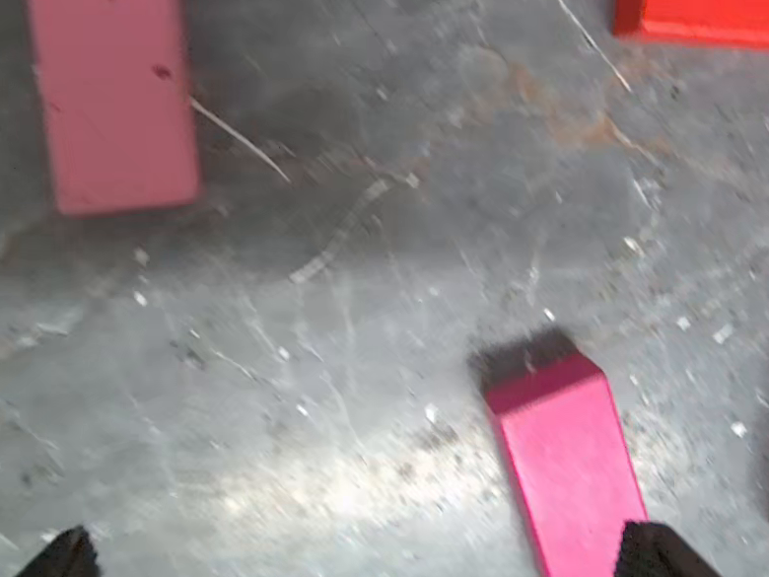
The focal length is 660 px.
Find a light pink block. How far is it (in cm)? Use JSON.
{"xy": [106, 51], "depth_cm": 13.9}
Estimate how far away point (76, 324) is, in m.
0.159
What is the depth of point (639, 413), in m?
0.176
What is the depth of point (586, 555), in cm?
16.3
